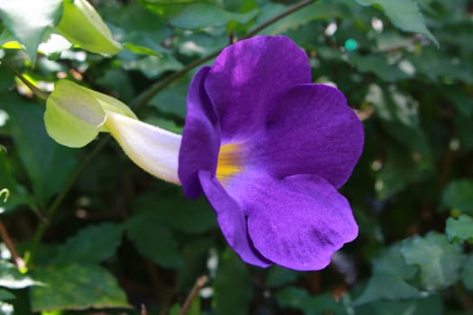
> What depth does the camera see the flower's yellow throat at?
About 0.202 m.
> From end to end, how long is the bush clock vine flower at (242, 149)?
About 0.060 m.
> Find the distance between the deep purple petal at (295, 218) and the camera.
About 0.189 m.
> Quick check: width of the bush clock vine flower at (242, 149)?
About 0.039 m.
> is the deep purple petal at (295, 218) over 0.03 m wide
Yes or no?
No.
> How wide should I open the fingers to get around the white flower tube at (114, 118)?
About 0.011 m.
